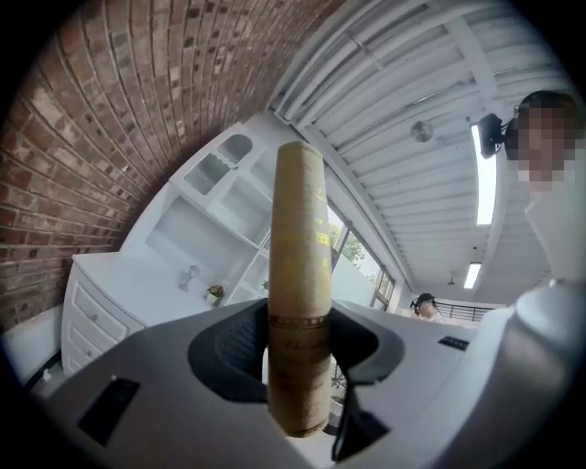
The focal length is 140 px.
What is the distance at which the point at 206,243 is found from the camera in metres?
0.933

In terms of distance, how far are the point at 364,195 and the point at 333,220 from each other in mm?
636

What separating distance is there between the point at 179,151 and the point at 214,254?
0.760m

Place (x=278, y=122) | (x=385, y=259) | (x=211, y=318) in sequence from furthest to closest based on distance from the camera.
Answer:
(x=385, y=259), (x=278, y=122), (x=211, y=318)

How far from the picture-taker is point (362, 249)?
2.643m

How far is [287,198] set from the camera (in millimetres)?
103

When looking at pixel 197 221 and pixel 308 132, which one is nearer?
pixel 197 221

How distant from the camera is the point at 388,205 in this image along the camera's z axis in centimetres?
199.2

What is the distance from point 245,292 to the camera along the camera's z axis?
1.009m

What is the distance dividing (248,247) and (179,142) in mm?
896

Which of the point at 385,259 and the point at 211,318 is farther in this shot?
the point at 385,259

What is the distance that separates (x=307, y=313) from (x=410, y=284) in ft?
16.848

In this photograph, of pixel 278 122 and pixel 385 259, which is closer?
pixel 278 122

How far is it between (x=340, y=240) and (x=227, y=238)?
5.794ft

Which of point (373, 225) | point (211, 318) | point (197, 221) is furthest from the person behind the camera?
point (373, 225)

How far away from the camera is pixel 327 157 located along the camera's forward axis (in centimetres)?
163.4

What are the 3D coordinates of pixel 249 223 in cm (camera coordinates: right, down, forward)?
(-36.3, -7.8, 108.6)

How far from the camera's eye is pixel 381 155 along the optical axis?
141.7 centimetres

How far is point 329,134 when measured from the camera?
1545mm

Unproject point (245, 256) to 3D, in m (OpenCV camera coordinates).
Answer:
(-0.399, 0.185, 1.093)

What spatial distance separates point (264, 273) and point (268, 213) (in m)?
0.517

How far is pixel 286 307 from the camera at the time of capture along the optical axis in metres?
0.086

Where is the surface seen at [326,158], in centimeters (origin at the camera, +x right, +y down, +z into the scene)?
(42.0, -98.4, 166.4)
